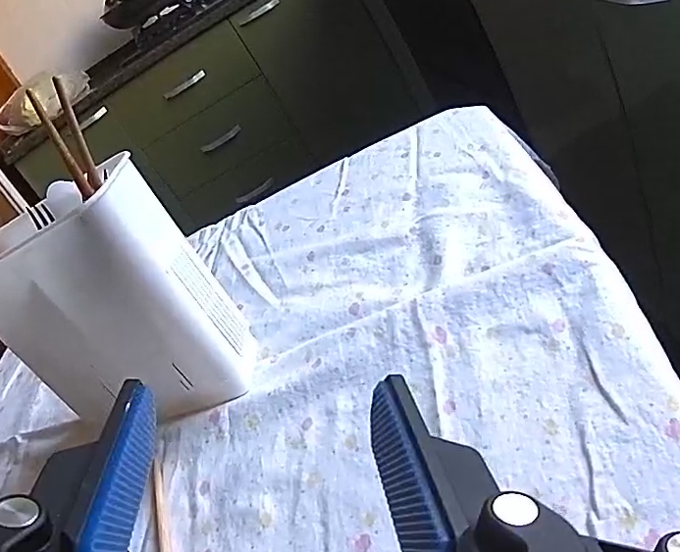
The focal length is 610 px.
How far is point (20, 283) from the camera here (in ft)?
1.036

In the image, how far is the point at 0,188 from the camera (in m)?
1.710

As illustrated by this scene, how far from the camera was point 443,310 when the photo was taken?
0.337 m

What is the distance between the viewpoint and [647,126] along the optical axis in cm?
69.1

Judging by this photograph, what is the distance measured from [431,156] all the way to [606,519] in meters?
0.347

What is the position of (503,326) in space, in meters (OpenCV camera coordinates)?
(0.087, 0.027, 0.311)

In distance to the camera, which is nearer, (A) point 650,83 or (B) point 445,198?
(B) point 445,198

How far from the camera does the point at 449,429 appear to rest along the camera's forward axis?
0.277m

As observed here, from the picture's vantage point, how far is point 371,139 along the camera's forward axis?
6.738 feet

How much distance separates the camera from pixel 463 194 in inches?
16.67

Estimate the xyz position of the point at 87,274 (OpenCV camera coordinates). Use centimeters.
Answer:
(-13.7, 0.0, 31.0)

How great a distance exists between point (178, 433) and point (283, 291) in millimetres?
135

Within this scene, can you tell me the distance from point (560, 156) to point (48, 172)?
1583 millimetres

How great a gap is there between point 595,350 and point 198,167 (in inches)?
72.46

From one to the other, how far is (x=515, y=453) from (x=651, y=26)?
525mm

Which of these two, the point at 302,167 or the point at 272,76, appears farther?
the point at 302,167

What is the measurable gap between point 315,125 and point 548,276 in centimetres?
174.8

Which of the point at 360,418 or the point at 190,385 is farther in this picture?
the point at 190,385

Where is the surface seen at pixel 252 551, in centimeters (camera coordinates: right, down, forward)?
(-3.9, 13.5, 27.2)

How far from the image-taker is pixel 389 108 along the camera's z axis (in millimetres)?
2013

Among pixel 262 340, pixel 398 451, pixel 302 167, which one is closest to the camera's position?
pixel 398 451

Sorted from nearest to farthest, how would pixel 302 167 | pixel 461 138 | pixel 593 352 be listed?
pixel 593 352, pixel 461 138, pixel 302 167

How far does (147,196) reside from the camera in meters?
0.328
